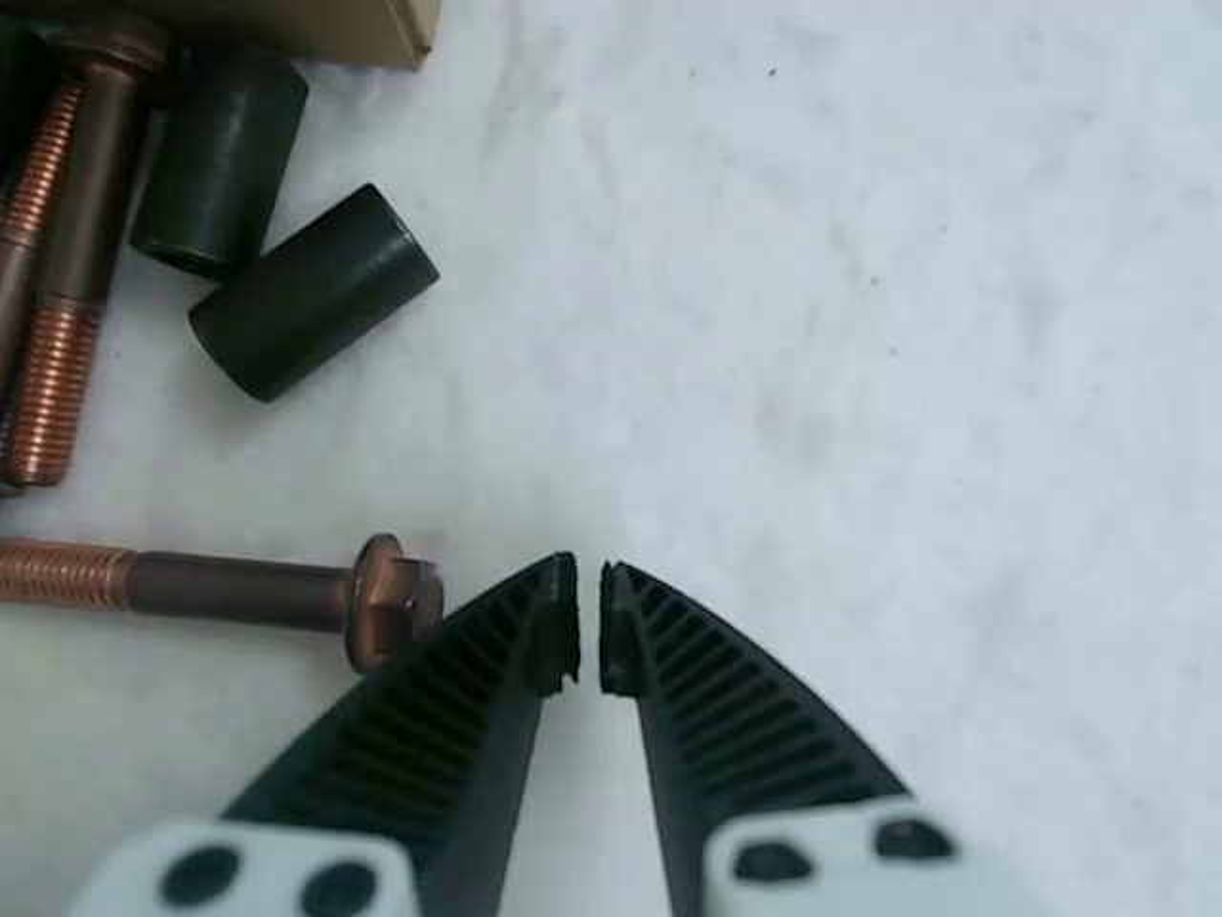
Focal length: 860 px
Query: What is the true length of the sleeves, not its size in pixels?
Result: Approx. 0.035 m.
